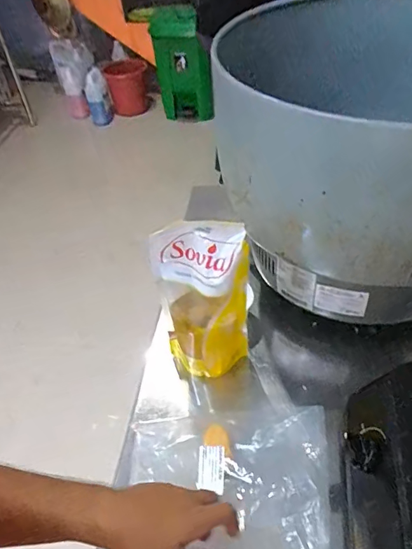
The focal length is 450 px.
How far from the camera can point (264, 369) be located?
2.280ft

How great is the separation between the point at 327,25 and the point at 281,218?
373 millimetres

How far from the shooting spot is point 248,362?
0.702 metres

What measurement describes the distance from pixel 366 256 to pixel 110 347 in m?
0.390

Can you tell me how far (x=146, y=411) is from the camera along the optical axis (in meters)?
0.737

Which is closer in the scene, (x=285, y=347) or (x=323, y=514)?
(x=323, y=514)

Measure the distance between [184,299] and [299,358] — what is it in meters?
0.272

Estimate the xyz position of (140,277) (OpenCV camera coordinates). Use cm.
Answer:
(-8.8, 0.6, 61.3)

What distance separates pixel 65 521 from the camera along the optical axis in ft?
1.117

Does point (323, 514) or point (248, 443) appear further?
point (248, 443)

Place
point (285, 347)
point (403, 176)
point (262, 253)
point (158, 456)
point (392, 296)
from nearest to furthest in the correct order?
point (403, 176), point (158, 456), point (392, 296), point (262, 253), point (285, 347)

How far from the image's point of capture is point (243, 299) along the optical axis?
60.6 centimetres

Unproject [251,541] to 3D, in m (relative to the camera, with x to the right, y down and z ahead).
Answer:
(0.050, 0.297, 0.465)

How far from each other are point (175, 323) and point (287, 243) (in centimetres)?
19.8

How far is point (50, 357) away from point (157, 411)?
19.7 centimetres

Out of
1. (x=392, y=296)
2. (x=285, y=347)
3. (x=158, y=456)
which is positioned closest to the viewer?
(x=158, y=456)

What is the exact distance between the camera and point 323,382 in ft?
2.567

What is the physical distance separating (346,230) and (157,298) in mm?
271

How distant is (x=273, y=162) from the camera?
53.4 cm

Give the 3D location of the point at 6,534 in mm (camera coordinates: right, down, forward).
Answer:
(-163, 211, 346)

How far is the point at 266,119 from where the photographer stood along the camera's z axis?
48.6 cm

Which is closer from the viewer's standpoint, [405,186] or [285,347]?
[405,186]

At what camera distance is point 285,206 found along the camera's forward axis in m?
0.573
